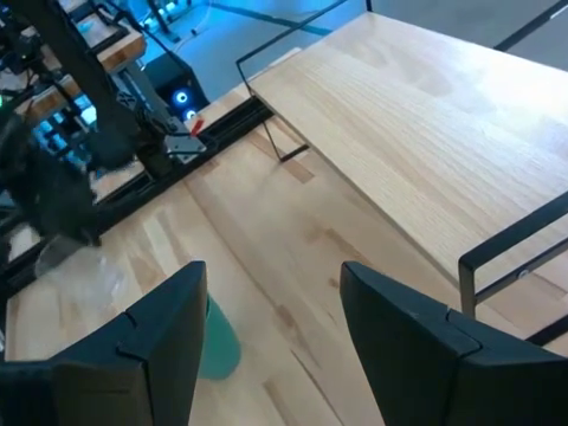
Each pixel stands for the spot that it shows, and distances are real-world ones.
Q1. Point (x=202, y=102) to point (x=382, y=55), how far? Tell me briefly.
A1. About 189.8 centimetres, straight-line.

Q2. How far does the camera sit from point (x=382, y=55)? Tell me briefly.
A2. It's roughly 45.2 centimetres from the lens.

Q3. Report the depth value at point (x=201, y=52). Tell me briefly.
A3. The depth is 340.5 centimetres.

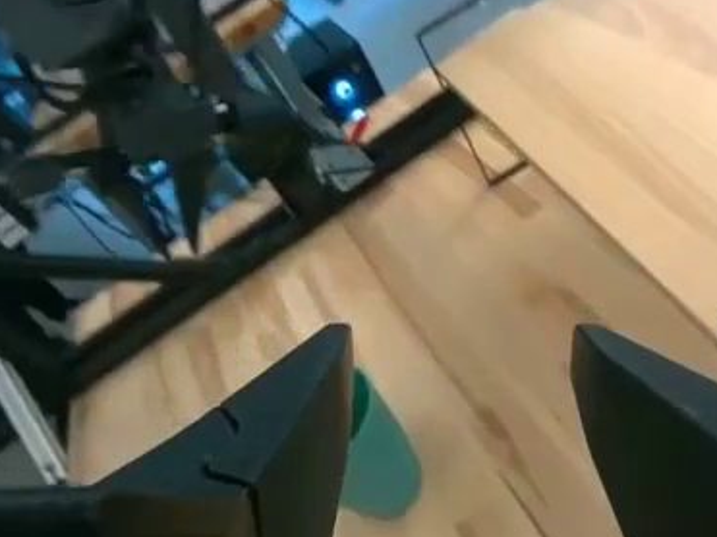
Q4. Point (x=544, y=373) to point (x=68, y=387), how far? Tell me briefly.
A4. About 56.1 centimetres, straight-line.

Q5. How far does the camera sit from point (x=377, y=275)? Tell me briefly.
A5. It's roughly 64.0 centimetres from the lens.

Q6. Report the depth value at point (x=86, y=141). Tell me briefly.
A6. The depth is 44.2 centimetres.

